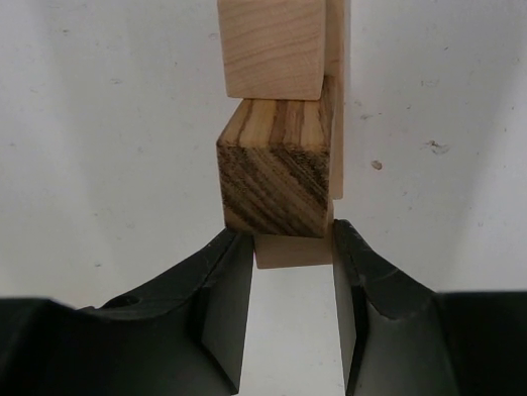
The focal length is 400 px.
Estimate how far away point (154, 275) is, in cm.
23.4
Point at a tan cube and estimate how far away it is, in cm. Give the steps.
Location: (272, 26)
Opposite edges: (221, 42), (324, 44)
Size in pixels = sqrt((324 - 221)**2 + (44 - 42)**2) = 103 px
Physical size ~ 3.0 cm
Distance from the camera = focal length * physical size / size in pixels = 400 * 3.0 / 103 = 11.7 cm
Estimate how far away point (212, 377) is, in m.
0.086
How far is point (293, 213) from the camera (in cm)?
10.8
